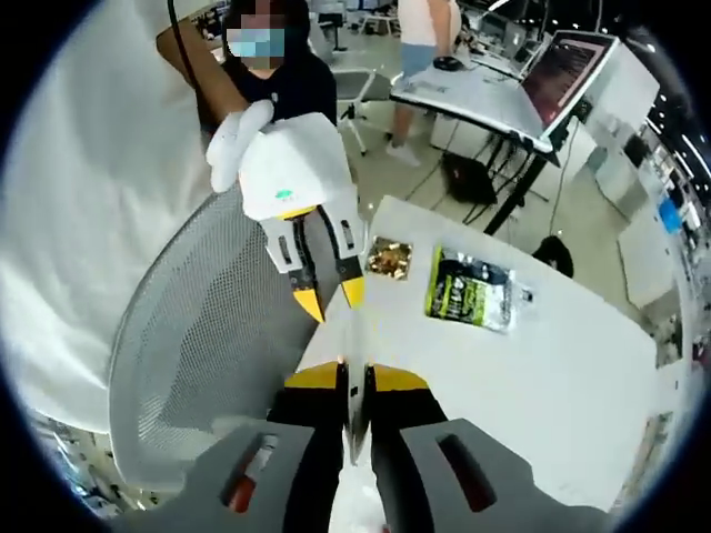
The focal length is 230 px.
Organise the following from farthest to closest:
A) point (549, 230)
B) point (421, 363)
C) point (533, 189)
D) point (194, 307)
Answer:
point (533, 189), point (549, 230), point (421, 363), point (194, 307)

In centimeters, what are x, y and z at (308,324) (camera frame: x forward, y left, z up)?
(31.0, 6.7, -8.6)

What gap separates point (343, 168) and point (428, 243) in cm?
24.9

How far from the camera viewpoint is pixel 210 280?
21.1 cm

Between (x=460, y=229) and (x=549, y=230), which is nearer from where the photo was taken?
(x=460, y=229)

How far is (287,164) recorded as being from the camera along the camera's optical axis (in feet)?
0.374

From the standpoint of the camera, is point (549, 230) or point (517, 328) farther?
point (549, 230)

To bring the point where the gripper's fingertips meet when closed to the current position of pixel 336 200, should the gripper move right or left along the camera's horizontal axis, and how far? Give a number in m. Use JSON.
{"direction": "left", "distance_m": 0.028}

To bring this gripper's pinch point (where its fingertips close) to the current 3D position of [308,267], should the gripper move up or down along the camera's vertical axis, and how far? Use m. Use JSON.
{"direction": "up", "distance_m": 0.051}

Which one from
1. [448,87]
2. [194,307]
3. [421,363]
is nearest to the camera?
[194,307]

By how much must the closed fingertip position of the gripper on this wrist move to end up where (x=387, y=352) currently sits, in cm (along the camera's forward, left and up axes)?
(15.3, -2.6, -5.9)

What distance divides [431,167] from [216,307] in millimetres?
1596

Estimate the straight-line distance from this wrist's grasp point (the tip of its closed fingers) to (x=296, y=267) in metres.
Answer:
0.112

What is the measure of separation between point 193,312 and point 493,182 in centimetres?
188.1

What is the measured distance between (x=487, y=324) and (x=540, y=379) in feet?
0.487

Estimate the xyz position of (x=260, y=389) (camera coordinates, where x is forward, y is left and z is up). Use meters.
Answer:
(0.268, 0.132, -0.174)

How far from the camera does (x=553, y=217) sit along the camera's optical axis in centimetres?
140.1

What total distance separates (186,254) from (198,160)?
0.288ft

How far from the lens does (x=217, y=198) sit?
0.618ft

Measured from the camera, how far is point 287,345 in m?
0.297

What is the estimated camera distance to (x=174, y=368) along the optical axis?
0.562 feet

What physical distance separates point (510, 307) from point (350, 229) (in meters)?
0.290

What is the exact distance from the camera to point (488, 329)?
29.5 centimetres

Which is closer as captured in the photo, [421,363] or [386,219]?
[421,363]

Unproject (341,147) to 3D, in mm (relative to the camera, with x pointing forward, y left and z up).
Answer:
(141, 10, 75)

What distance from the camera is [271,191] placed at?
118 mm

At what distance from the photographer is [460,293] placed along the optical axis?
318mm
